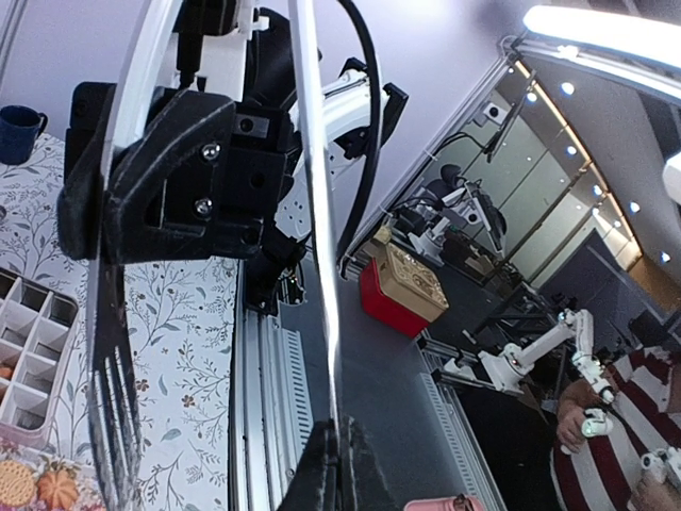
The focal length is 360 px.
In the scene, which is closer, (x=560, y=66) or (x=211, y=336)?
(x=211, y=336)

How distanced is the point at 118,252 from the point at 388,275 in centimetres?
82.0

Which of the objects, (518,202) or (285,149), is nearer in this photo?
(285,149)

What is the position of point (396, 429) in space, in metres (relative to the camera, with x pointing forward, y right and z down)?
(0.608, 0.108, 0.328)

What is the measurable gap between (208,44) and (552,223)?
5408mm

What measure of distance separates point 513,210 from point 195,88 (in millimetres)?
5024

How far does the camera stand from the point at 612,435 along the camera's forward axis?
2.097 feet

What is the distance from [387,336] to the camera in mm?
859

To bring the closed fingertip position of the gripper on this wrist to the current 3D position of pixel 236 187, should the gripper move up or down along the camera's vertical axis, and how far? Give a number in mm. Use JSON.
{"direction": "up", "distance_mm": 80}

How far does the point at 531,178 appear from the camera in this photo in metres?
4.295

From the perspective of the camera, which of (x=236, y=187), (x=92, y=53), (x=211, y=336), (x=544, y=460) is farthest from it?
(x=544, y=460)

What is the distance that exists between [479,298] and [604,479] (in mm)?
4141

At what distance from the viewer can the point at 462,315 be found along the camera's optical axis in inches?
145.54

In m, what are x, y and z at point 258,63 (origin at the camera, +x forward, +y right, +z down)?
(0.189, -0.047, -0.110)

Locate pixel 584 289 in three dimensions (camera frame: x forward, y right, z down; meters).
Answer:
(3.076, 2.493, 0.380)

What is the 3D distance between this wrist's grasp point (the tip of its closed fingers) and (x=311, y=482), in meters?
0.031

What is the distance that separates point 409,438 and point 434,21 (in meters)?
0.857

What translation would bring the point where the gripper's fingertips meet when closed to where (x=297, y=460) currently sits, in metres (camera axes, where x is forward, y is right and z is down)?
(0.347, -0.056, 0.235)

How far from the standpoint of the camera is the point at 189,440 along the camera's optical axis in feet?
1.222

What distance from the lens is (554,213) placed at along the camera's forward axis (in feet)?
14.739

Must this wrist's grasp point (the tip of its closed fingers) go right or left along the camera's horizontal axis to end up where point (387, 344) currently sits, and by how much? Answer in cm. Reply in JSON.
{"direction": "right", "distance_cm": 11.8}

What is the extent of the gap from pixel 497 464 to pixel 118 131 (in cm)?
90.9

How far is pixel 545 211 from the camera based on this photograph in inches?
179.84

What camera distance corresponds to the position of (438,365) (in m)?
0.899

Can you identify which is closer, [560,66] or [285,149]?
[285,149]

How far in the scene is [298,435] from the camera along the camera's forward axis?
475 millimetres

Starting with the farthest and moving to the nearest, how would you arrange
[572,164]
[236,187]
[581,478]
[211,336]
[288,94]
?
1. [572,164]
2. [581,478]
3. [211,336]
4. [288,94]
5. [236,187]
